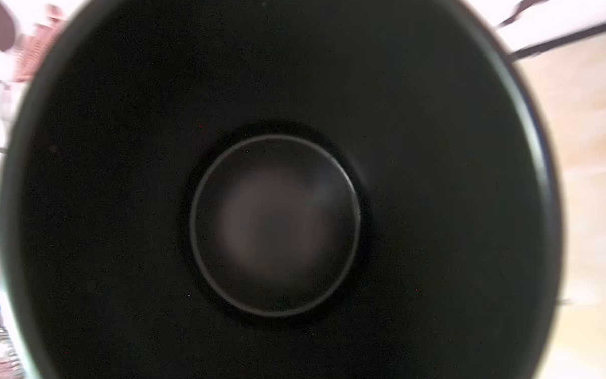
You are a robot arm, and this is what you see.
the spot at 42,17/the spot at 565,14 closer to camera - The spot at 565,14
estimated depth of the spot at 576,319 - 0.289 metres
distance from camera to the spot at 584,115 - 0.375 metres
depth reading for the spot at 595,37 - 0.414 metres
the spot at 570,63 depth from viewpoint - 0.417 metres
